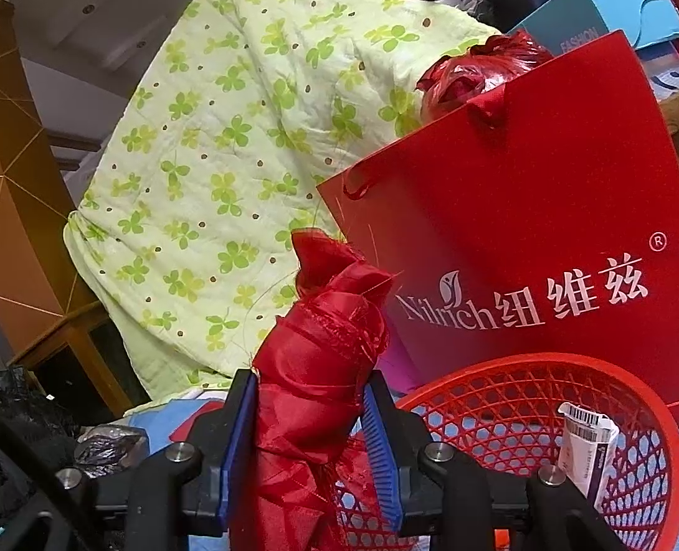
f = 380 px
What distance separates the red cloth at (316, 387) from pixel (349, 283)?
3.6 centimeters.
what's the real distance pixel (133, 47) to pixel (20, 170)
249.7 centimeters.
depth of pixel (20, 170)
106.4 centimeters.
